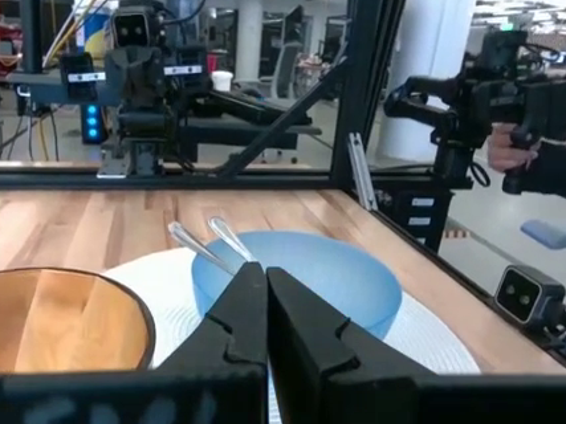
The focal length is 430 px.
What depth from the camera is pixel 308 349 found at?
69 mm

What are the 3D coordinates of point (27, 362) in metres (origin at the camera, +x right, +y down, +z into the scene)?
(-0.100, 0.059, 0.157)

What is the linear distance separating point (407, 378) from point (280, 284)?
2.13 inches

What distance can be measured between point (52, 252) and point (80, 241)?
0.05 meters

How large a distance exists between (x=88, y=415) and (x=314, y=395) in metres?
0.04

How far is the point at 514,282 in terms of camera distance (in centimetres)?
57.0

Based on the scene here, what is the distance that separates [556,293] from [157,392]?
60.3 centimetres

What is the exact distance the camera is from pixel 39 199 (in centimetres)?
76.0

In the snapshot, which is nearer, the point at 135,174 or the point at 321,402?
the point at 321,402

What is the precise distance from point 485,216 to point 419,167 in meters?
1.80

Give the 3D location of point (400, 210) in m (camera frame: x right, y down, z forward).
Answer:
(0.281, -0.005, 1.082)

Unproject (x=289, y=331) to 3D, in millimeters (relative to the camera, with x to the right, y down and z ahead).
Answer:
(1, 22, 79)

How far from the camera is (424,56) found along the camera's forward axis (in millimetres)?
4208

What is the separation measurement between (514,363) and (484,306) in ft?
0.39

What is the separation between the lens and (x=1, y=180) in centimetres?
80.5

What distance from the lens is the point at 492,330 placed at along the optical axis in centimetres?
55.7

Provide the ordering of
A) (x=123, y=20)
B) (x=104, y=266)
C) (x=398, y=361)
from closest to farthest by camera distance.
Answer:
(x=398, y=361), (x=123, y=20), (x=104, y=266)

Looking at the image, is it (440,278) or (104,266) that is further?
(440,278)

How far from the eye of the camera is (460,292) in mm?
636

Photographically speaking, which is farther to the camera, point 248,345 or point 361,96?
point 361,96

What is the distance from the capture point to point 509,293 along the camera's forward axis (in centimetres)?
57.8

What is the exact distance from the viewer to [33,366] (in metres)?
0.16

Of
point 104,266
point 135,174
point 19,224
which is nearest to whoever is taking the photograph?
point 104,266
